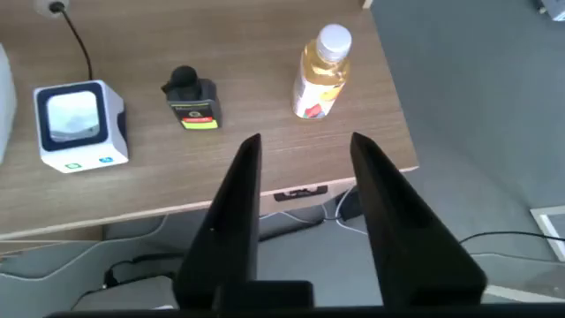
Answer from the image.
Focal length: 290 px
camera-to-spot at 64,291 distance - 38.7 inches
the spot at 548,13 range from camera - 68.9 inches
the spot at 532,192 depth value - 53.7 inches
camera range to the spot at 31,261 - 39.5 inches
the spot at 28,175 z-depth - 17.0 inches
